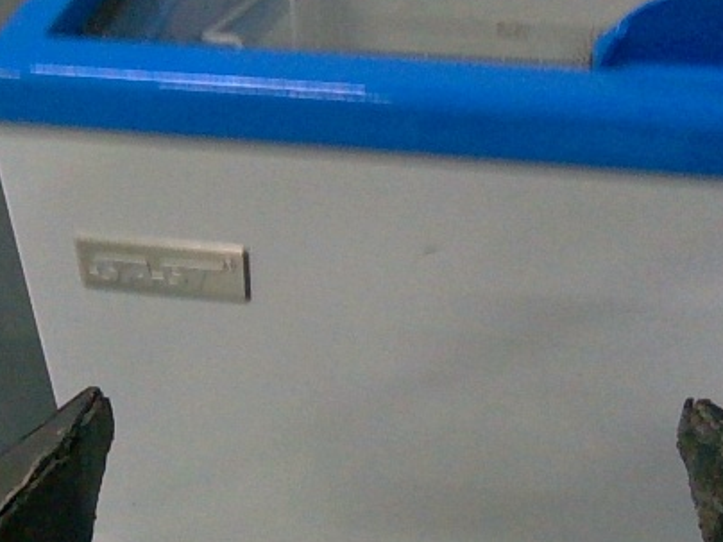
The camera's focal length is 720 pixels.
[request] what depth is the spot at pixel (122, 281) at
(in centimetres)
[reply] 28.3 cm
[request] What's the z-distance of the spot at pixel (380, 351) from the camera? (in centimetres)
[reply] 28.5 cm
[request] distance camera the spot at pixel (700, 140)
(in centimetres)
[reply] 22.9 cm
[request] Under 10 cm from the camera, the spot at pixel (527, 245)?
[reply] No
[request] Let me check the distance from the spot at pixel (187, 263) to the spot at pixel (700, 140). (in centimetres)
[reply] 18.5 cm
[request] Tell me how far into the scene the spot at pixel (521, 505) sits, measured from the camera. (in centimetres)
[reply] 32.3 cm
